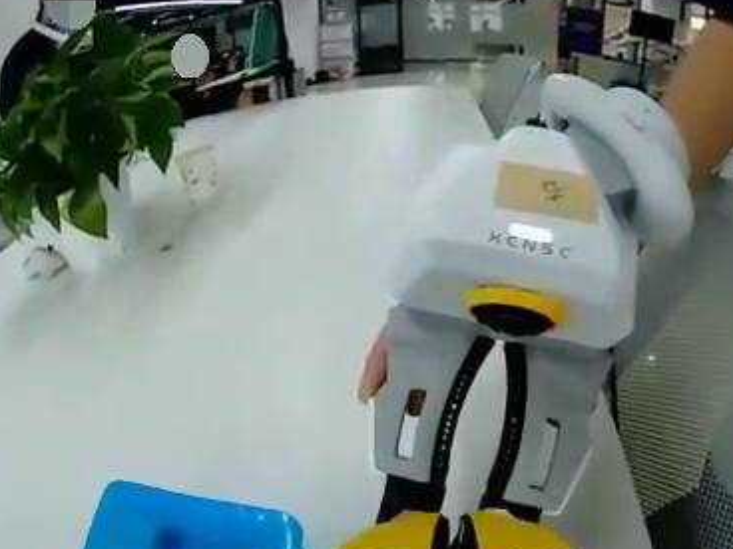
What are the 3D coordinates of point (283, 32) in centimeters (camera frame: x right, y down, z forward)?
(-37.2, -96.6, 146.9)

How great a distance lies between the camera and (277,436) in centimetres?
26.3

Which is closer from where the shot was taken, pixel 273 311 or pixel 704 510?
pixel 704 510

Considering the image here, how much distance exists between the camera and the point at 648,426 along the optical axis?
0.226 m

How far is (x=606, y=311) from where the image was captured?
0.092 metres

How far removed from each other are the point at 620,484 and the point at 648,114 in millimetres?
208

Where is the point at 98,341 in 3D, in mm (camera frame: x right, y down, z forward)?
(-296, 60, 386)

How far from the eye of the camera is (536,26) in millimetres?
4768

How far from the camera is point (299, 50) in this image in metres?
5.564

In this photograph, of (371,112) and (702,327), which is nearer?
(702,327)

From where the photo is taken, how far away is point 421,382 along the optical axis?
0.491ft

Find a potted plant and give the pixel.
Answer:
[86,134]

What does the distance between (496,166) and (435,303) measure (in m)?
0.042

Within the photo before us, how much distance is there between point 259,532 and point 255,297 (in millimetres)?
264

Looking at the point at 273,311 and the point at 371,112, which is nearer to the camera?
the point at 273,311

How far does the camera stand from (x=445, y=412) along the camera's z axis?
5.74 inches

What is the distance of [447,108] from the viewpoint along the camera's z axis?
3.556 feet

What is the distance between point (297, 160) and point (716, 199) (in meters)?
0.695
